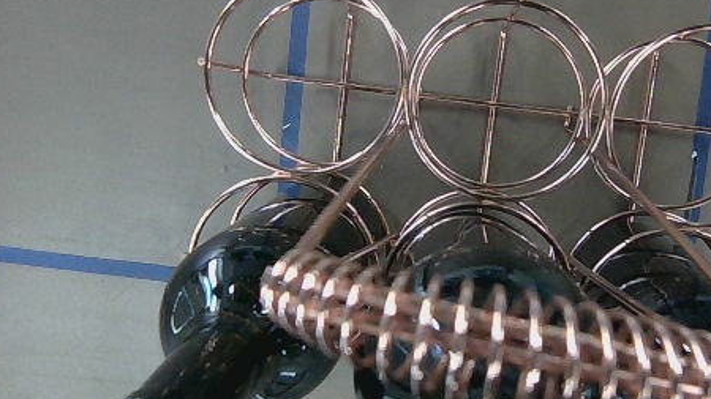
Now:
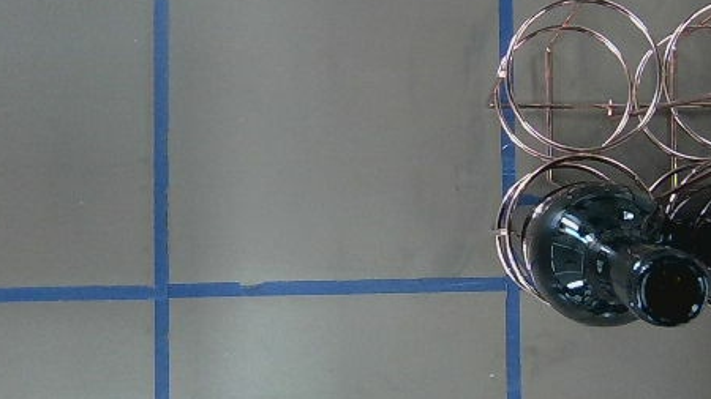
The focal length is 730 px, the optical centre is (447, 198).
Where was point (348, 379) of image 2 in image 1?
[85, 365]
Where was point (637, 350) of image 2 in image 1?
hidden
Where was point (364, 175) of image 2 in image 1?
[118, 139]
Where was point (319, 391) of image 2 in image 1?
[53, 374]
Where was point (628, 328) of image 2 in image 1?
hidden
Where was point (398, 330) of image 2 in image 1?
[145, 320]
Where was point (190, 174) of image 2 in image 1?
out of view
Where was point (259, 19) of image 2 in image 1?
out of view
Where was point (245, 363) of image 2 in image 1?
out of view
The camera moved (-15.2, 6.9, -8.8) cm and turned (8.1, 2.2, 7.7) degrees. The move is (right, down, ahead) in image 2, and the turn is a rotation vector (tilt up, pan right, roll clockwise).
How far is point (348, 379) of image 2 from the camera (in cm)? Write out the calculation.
Match in image 1: (85, 365)
Lens distortion: small
Corrected for the turn = (85, 365) rotated by (-8.1, -2.2, -7.7) degrees = (65, 536)
Shift in x = 65 - 348 = -283 px
Pixels from centre = 65 - 447 = -382 px
Depth = (focal length · move right - pixels from centre · move ahead) / shift = (730 · (-15.2) - (-382) · (-8.8)) / (-283) = (-11096 - 3361.6) / (-283) = -14457.6 / (-283) = 51.1 cm
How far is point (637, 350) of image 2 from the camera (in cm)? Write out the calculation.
Match in image 1: hidden, so can't triangulate
Estimated depth ≈ 51.2 cm
